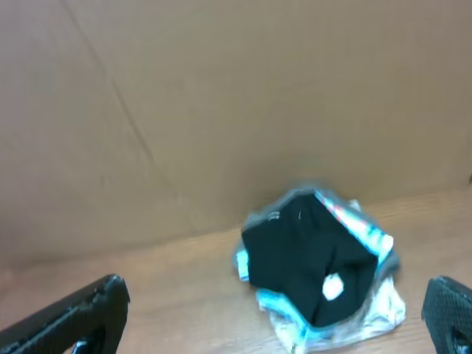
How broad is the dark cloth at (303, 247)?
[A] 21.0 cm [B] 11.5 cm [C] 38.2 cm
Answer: [A]
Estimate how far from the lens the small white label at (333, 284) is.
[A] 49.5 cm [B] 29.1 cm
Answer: [A]
